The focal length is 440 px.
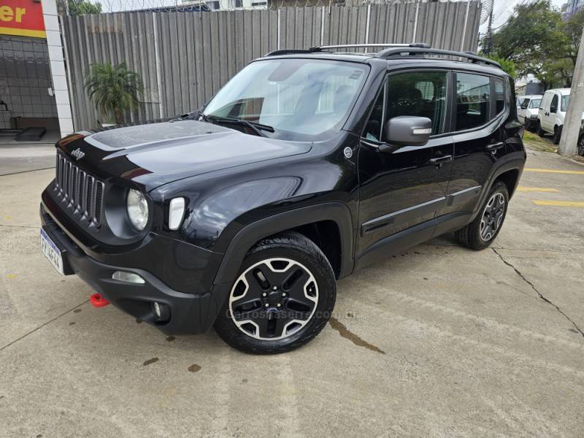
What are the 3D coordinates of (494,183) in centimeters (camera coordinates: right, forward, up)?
(201, 434, 35)

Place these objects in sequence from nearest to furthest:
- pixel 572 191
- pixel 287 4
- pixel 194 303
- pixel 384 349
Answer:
1. pixel 194 303
2. pixel 384 349
3. pixel 572 191
4. pixel 287 4

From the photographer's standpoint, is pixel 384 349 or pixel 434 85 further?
pixel 434 85

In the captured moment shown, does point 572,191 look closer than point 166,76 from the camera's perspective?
Yes

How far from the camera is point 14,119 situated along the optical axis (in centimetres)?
1269

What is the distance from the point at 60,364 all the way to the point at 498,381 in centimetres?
252

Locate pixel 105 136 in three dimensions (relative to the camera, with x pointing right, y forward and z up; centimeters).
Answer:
(-118, 277, 52)

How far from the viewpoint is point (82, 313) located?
3.02 metres

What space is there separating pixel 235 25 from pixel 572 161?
8.94 m

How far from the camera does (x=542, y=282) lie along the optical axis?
3922 millimetres

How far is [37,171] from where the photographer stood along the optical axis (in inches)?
291

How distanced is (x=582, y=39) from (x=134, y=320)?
12343 mm

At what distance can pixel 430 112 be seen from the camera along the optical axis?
3.33 metres

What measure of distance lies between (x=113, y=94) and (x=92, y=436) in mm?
8847

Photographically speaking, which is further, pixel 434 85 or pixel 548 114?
pixel 548 114

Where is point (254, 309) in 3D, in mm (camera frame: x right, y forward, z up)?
(-217, 2527, -525)

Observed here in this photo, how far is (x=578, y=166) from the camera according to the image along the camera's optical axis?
10.5 meters

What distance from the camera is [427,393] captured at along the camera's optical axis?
2396mm

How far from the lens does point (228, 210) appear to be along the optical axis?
2.14 meters

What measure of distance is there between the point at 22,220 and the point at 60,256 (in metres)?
2.98

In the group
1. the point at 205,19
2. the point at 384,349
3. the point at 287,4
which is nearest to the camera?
the point at 384,349

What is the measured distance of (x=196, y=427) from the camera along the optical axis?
2102 millimetres

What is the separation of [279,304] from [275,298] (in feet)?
0.17
